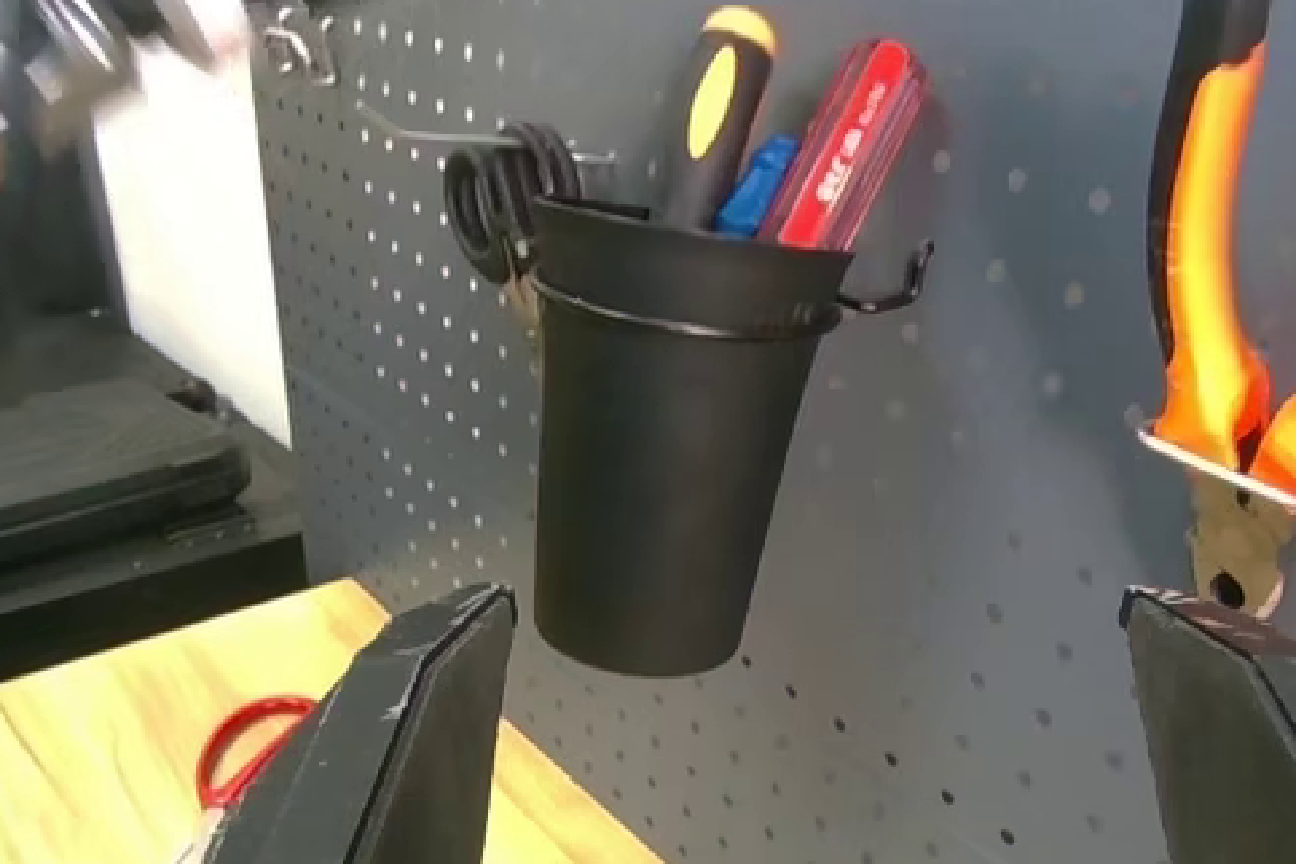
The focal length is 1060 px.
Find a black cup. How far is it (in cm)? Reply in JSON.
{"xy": [680, 342], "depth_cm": 24.6}
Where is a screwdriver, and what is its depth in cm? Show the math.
Pixel: (728, 73)
Edges: (682, 108), (751, 130)
Apparent span = sqrt((751 - 682)^2 + (130 - 108)^2) = 72 px
Real span ≈ 2.0 cm
Distance = focal length * real span / apparent span = 1060 * 2.0 / 72 = 29.4 cm
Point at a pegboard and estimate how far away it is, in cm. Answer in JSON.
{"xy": [905, 790], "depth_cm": 36.0}
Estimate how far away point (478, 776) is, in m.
0.112
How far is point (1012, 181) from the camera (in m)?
0.275
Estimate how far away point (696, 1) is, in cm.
33.7
